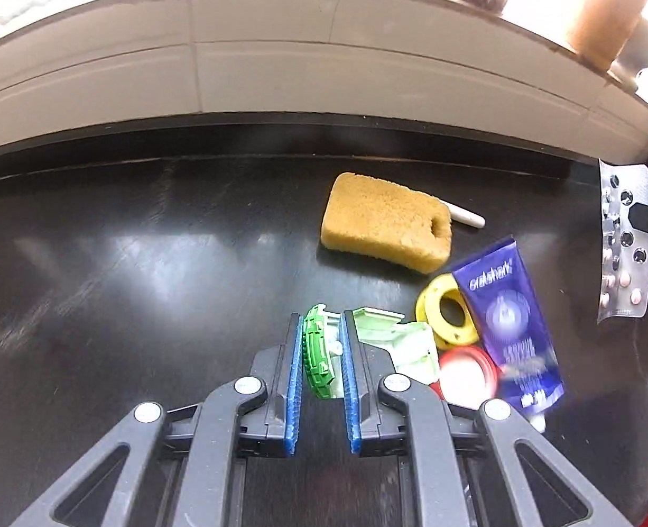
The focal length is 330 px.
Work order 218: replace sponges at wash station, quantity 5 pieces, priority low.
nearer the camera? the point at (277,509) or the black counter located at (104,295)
point at (277,509)
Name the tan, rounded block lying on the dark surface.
A sponge
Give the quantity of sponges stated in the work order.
5 pieces
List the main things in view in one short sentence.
A sponge, a yellow ring, a purple tube, a green plastic object, a red round object, a blister pack and a gripper are on or above a black surface.
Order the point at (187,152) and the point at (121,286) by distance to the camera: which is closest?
point at (121,286)
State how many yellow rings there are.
One
